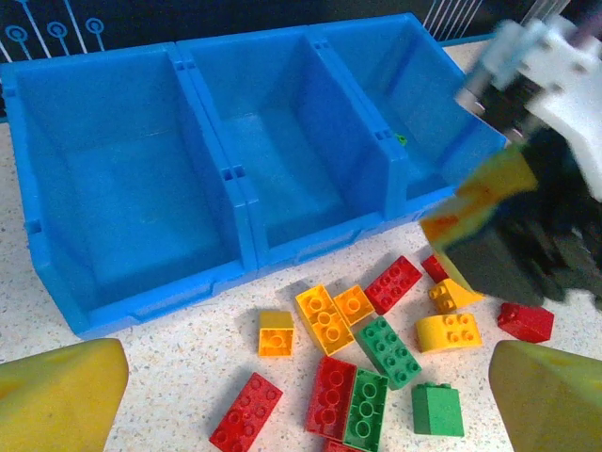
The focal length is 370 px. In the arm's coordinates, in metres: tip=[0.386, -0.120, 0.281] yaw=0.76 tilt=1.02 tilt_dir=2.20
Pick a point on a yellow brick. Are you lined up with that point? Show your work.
Yellow brick: at (354, 305)
Where the gripper would land if it went straight down: (246, 415)
Error right in the image ≈ 0.101 m
Error up in the image ≈ 0.102 m
Image right, in the arm's axes = (cos(yaw), sin(yaw)) = (cos(0.76), sin(0.76)) = (0.725, 0.689)
Image up, in the arm's axes = (-sin(yaw), cos(yaw)) = (-0.689, 0.725)
Move = error right · image right + error up · image up = 0.101 · (0.725, 0.689) + 0.102 · (-0.689, 0.725) = (0.003, 0.144) m
Target = tip + move = (0.386, -0.120) + (0.003, 0.144) = (0.389, 0.024) m
Length of the move = √(0.003² + 0.144²) = 0.144 m
Lined up (within 0.02 m)? 0.144 ≥ 0.02, so no
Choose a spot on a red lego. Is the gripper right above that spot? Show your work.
Red lego: at (251, 409)
Where the gripper would land if it went straight down: (246, 415)
Error right in the image ≈ 0.004 m
Error up in the image ≈ 0.004 m
Image right, in the arm's axes = (cos(yaw), sin(yaw)) = (cos(0.76), sin(0.76)) = (0.725, 0.689)
Image up, in the arm's axes = (-sin(yaw), cos(yaw)) = (-0.689, 0.725)
Move = error right · image right + error up · image up = 0.004 · (0.725, 0.689) + 0.004 · (-0.689, 0.725) = (0.000, 0.006) m
Target = tip + move = (0.386, -0.120) + (0.000, 0.006) = (0.386, -0.114) m
Length of the move = √(0.000² + 0.006²) = 0.006 m
Lined up (within 0.02 m)? 0.006 < 0.02, so yes
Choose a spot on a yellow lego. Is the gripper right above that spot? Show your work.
Yellow lego: at (324, 324)
Where the gripper would land if it went straight down: (246, 415)
Error right in the image ≈ 0.070 m
Error up in the image ≈ 0.081 m
Image right, in the arm's axes = (cos(yaw), sin(yaw)) = (cos(0.76), sin(0.76)) = (0.725, 0.689)
Image up, in the arm's axes = (-sin(yaw), cos(yaw)) = (-0.689, 0.725)
Move = error right · image right + error up · image up = 0.070 · (0.725, 0.689) + 0.081 · (-0.689, 0.725) = (-0.005, 0.107) m
Target = tip + move = (0.386, -0.120) + (-0.005, 0.107) = (0.381, -0.013) m
Length of the move = √((-0.005)² + 0.107²) = 0.107 m
Lined up (within 0.02 m)? 0.107 ≥ 0.02, so no
